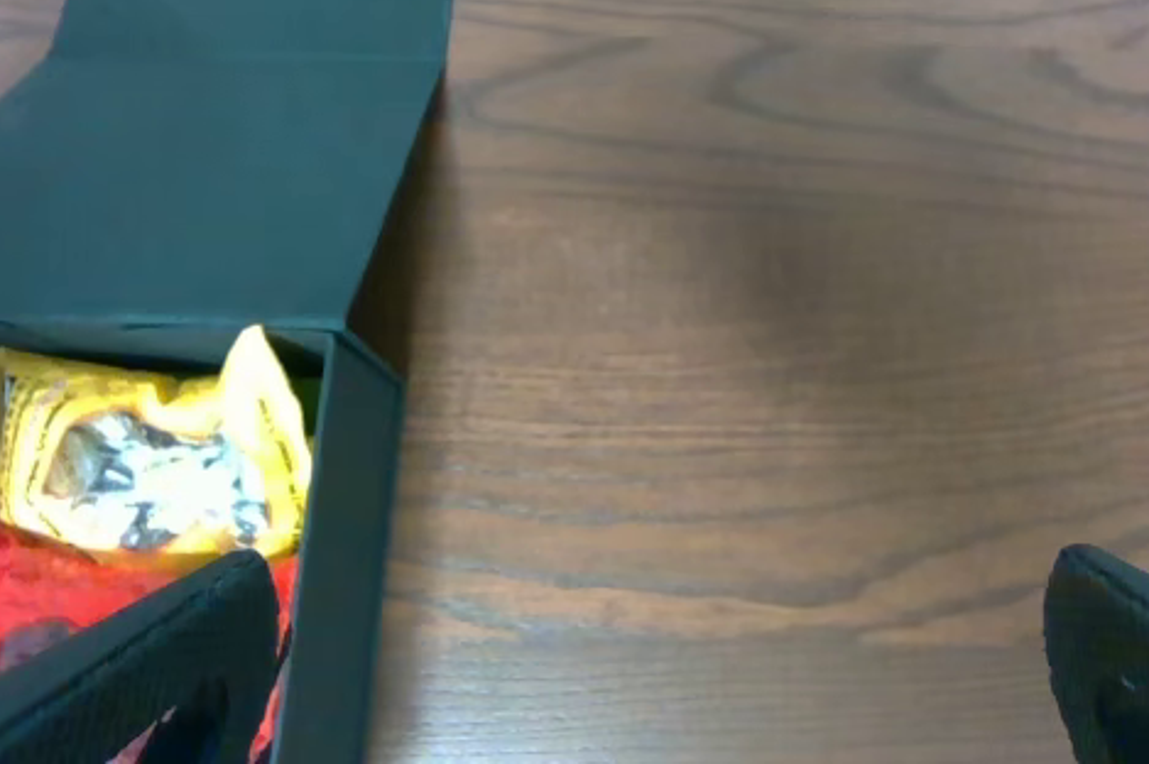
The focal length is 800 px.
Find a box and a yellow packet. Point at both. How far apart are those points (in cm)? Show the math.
Box: pixel (148, 211), depth ≈ 31.2 cm
Yellow packet: pixel (143, 466), depth ≈ 28.4 cm
Gap in the image plane ≈ 9.7 cm
Depth gap = 31.2 − 28.4 = 2.8 cm
Straight-line distance = √(gap in the image plane² + depth gap²) = √(9.7² + 2.8²) = 10.1 cm
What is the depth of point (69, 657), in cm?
6.9
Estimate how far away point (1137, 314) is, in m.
0.367
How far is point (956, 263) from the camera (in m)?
0.373
